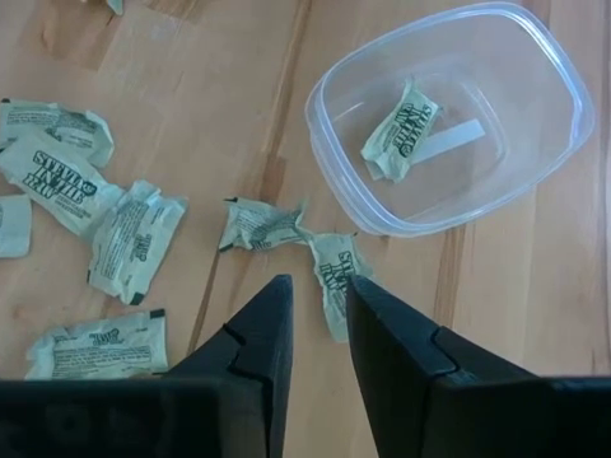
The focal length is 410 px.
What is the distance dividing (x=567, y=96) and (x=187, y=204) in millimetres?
208

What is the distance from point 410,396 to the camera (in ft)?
0.227

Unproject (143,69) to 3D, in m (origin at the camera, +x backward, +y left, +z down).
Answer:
(-0.219, 0.088, -0.086)

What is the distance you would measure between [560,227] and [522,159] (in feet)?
0.153

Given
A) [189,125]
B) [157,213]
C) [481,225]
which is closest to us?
[157,213]

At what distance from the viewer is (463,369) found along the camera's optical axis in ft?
0.205

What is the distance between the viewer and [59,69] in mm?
208

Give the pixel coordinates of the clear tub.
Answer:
[546, 121]

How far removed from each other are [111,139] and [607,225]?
0.294m

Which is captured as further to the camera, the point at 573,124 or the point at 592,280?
the point at 592,280

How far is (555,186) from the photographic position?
0.857ft

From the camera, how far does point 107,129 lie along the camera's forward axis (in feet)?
0.665

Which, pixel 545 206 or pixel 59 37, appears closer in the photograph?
pixel 59 37

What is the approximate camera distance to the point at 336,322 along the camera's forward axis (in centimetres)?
20.4

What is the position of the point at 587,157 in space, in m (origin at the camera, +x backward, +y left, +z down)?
(-0.272, -0.181, -0.046)

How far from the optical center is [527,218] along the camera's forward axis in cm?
25.1

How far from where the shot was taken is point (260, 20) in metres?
0.242

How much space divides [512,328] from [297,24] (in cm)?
21.4
